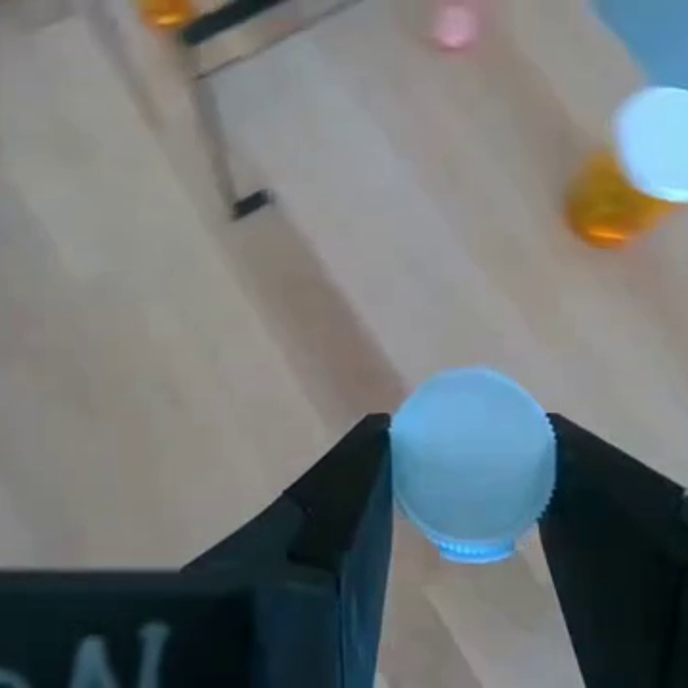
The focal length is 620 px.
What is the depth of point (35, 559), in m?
0.367
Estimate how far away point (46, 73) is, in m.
0.437
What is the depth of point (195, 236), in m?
0.423
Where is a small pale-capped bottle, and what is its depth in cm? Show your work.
Position in the image: (471, 467)
Endpoints: (473, 367), (473, 562)
Apparent span = 562 - 367 = 195 px
Real span ≈ 3.0 cm
Depth = focal length × real span / apparent span = 620 × 3.0 / 195 = 9.5 cm
